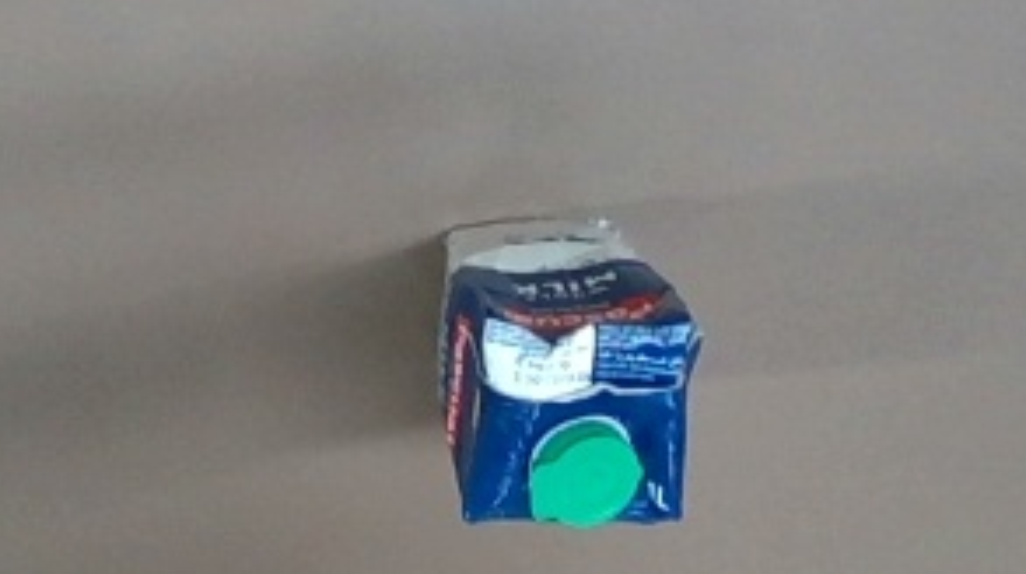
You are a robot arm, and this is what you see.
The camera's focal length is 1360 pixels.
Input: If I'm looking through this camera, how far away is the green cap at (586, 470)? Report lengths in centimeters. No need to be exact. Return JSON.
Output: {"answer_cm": 40}
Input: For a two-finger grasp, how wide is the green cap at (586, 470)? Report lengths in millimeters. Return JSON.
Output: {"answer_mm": 34}
